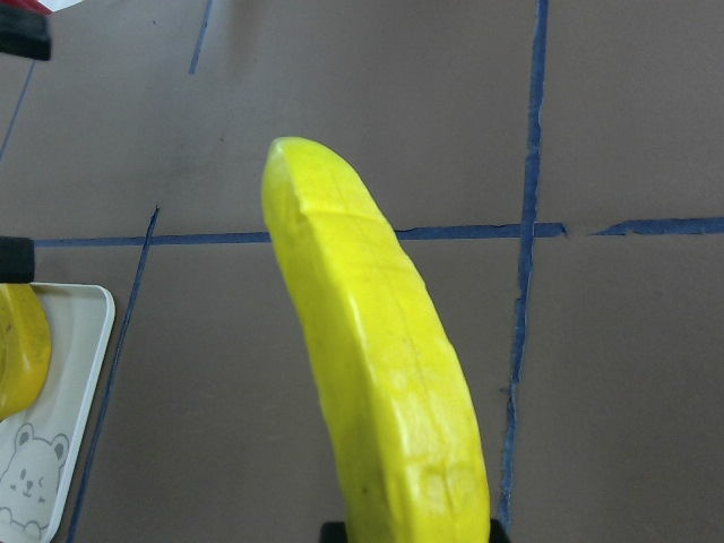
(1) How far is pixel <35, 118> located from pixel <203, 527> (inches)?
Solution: roughly 26.3in
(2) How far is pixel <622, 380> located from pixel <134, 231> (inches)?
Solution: roughly 19.8in
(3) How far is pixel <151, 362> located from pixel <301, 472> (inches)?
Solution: roughly 8.1in
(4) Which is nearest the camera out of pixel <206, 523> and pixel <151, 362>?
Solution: Pixel <206, 523> is nearer.
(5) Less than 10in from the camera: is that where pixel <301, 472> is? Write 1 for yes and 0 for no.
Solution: 0
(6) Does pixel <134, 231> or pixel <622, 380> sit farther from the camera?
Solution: I think pixel <134, 231>.
